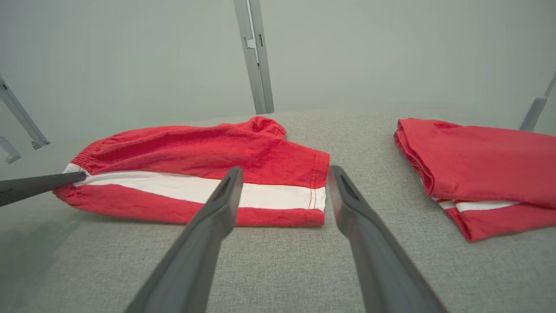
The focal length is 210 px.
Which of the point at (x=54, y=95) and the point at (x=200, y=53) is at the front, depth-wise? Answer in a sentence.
Of the point at (x=54, y=95) and the point at (x=200, y=53), the one in front from the camera's view is the point at (x=200, y=53).
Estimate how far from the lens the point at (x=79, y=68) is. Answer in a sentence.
From the viewpoint of this photo, the point at (x=79, y=68) is 0.744 m away.
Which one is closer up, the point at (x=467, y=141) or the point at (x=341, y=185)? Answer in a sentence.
The nearer to the camera, of the point at (x=467, y=141) and the point at (x=341, y=185), is the point at (x=341, y=185).
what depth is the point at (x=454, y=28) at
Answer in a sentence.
The point at (x=454, y=28) lies at roughly 0.611 m from the camera.
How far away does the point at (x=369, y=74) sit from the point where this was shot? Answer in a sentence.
The point at (x=369, y=74) has a depth from the camera of 0.705 m.
